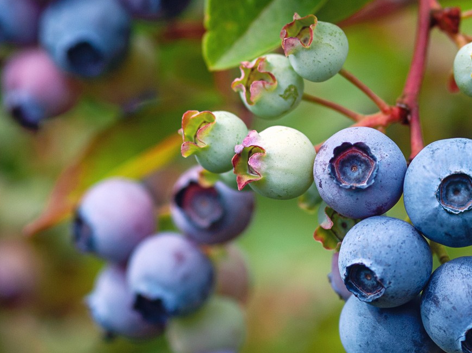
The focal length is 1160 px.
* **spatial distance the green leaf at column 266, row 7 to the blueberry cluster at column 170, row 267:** 45 mm.
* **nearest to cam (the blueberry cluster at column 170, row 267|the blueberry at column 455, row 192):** The blueberry.
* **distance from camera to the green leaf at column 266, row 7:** 177 mm.
